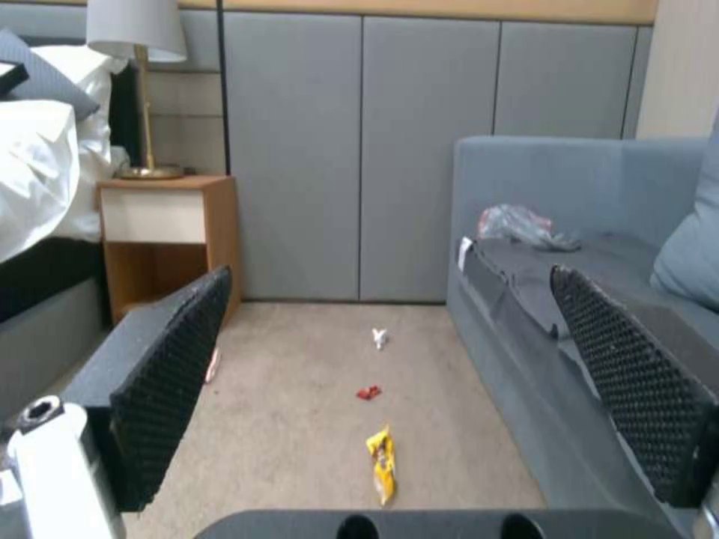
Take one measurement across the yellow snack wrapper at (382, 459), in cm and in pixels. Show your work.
Actual size ≈ 14.0 cm
Edges: (377, 433), (391, 497)
Size in the image = sqrt((391 - 377)^2 + (497 - 433)^2) = 66 px
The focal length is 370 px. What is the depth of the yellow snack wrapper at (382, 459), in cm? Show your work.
Distance = focal length * actual size / size in the image = 370 * 14.0 / 66 = 78.5 cm
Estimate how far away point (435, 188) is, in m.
1.593
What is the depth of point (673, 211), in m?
1.227
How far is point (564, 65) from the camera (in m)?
1.501
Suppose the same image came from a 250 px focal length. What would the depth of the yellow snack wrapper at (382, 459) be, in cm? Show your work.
Distance = focal length * actual size / size in the image = 250 * 14.0 / 66 = 53.0 cm
